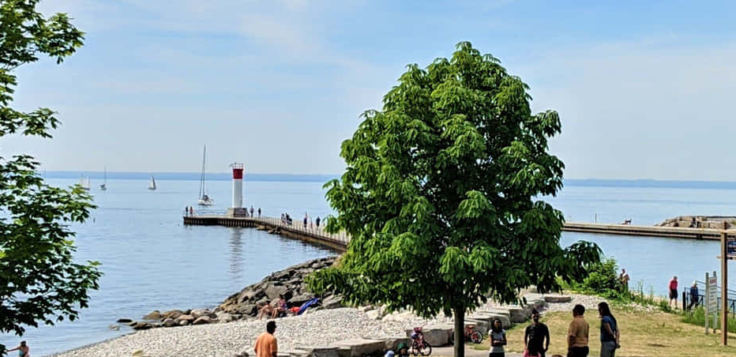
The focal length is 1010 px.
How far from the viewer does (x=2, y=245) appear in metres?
12.1

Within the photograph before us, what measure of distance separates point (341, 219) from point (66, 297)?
344 inches

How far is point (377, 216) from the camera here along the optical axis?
66.9 feet

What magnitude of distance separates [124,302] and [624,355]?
41.3 metres

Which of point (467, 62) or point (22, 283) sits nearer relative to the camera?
point (22, 283)

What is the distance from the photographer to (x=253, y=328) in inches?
1613

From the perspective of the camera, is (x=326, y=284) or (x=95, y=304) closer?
(x=326, y=284)

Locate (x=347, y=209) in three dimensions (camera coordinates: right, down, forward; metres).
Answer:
(-0.43, 0.64, 20.78)

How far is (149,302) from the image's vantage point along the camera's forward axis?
63.1 m

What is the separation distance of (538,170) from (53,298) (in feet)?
33.8

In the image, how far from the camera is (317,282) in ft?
66.6

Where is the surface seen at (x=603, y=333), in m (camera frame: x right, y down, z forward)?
(4.57, 3.03, 20.06)

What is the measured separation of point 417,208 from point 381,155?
146 cm

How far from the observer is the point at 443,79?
21.3 m

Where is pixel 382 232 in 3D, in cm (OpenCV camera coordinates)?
(27, 107, 1996)

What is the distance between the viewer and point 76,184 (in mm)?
13080

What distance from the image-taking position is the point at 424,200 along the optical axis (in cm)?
1980

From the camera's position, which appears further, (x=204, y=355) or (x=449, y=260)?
(x=204, y=355)

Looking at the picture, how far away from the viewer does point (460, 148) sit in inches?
773

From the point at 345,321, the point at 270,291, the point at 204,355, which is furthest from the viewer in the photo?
the point at 270,291

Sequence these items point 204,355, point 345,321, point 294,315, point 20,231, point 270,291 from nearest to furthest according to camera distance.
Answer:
point 20,231
point 204,355
point 345,321
point 294,315
point 270,291

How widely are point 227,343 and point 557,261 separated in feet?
64.0

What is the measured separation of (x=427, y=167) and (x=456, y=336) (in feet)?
12.0
